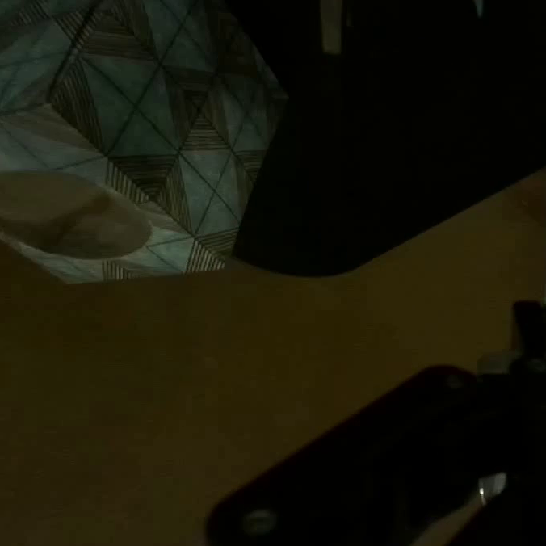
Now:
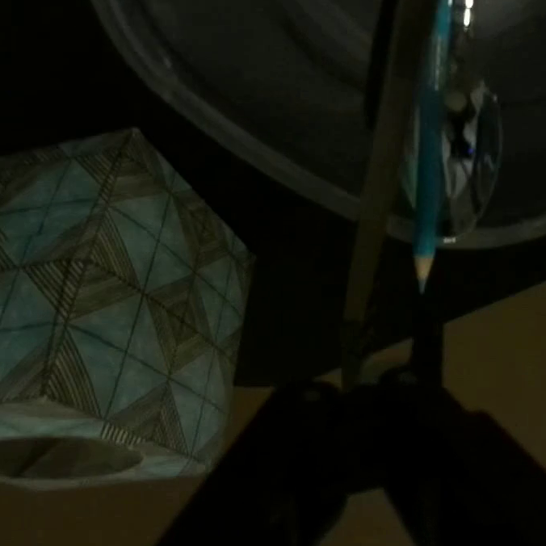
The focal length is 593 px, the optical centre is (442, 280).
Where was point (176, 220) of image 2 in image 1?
[203, 17]
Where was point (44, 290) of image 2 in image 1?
[65, 30]
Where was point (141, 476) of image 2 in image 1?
[156, 263]
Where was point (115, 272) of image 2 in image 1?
[134, 32]
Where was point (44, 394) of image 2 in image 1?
[48, 103]
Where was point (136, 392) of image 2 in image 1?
[143, 148]
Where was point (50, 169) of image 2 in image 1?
out of view
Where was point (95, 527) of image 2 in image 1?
[135, 371]
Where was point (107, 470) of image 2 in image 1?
[124, 249]
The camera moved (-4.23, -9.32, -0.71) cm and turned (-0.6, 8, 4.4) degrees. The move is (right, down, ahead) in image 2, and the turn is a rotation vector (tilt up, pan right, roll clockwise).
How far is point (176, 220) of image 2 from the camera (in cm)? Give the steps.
In image 1: (203, 17)
Lens distortion: small
Without the rotation = (203, 17) rotated by (0.6, -8, -4.4) degrees = (77, 14)
Disparity in y = 14 - 220 = -206 px
Pixels from centre = 14 - 280 = -266 px
Depth = (focal length * move down - pixels from centre * move ahead) / disparity = (593 * (-9.32) - (-266) * (-0.71)) / (-206) = (-5526.76 - 188.86) / (-206) = -5715.62 / (-206) = 27.7 cm
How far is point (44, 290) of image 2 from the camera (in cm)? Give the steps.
In image 1: (65, 30)
Lens distortion: small
Without the rotation = (65, 30) rotated by (0.6, -8, -4.4) degrees = (-87, 31)
Disparity in y = 31 - 290 = -259 px
Pixels from centre = 31 - 280 = -249 px
Depth = (focal length * move down - pixels from centre * move ahead) / disparity = (593 * (-9.32) - (-249) * (-0.71)) / (-259) = (-5526.76 - 176.79) / (-259) = -5703.55 / (-259) = 22.0 cm
